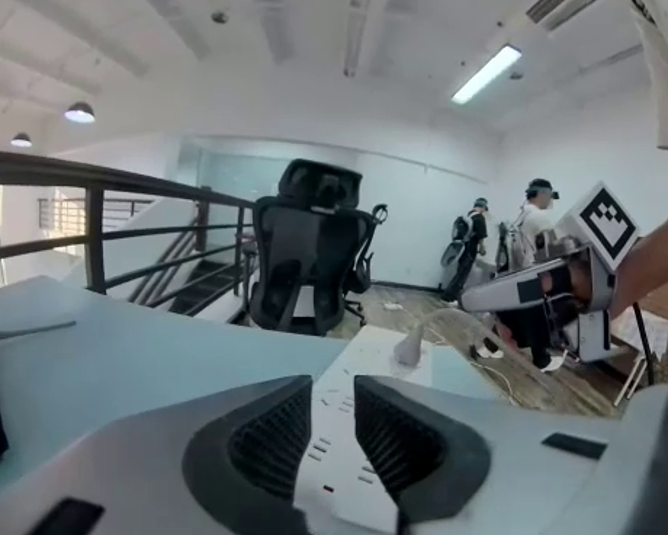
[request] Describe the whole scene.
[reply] A gripper with two dark ribbed fingers is over a white power strip on a pale blue table, with a white plug at the strip's far end. Beyond the table are a black office chair, a dark railing by some stairs, and two people wearing headgear. On the right, an arm is beside another device carrying a black-and-white square marker.
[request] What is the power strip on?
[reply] The pale blue table
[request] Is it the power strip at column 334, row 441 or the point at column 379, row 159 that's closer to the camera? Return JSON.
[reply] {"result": "power strip at column 334, row 441"}
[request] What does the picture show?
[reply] A gripper reaches over a white power strip on a table in a white-walled room with an office chair and people in the background.
